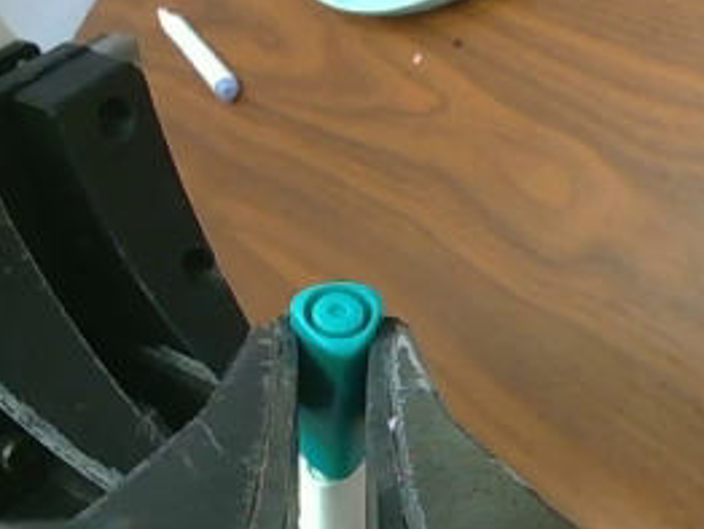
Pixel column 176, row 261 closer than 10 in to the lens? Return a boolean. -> true
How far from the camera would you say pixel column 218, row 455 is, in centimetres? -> 9.6 cm
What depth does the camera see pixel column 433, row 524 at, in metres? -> 0.080 m
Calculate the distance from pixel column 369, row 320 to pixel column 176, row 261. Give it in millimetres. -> 65 mm
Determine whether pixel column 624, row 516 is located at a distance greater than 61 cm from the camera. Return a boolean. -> false
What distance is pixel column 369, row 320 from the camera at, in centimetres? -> 13.8 cm
